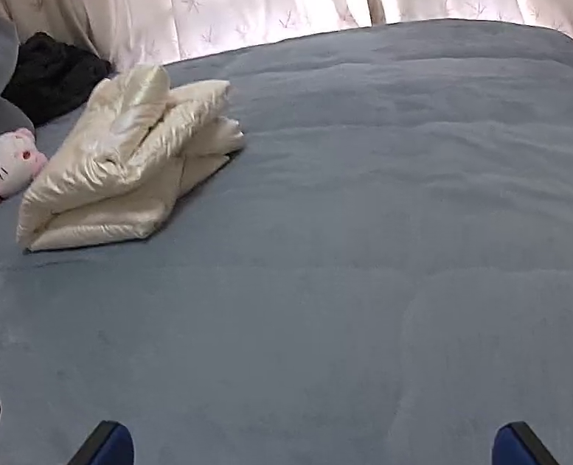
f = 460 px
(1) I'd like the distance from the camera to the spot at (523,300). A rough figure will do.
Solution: About 35 cm
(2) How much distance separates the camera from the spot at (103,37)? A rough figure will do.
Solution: About 142 cm
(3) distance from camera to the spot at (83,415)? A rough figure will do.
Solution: About 36 cm
